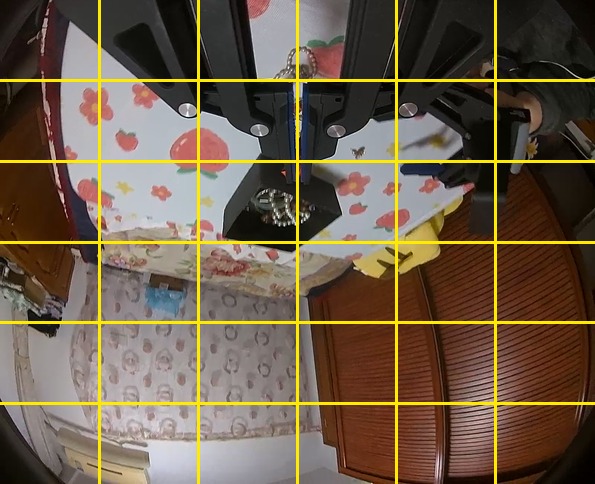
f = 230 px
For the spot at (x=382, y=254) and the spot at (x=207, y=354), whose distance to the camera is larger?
the spot at (x=207, y=354)
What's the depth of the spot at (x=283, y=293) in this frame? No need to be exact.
153 cm
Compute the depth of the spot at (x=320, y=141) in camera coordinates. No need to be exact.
9 cm
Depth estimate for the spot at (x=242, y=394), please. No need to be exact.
167 cm
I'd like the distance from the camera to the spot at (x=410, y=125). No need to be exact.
25 cm
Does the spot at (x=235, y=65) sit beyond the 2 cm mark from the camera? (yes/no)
yes
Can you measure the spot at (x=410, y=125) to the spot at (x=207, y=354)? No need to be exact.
215 cm
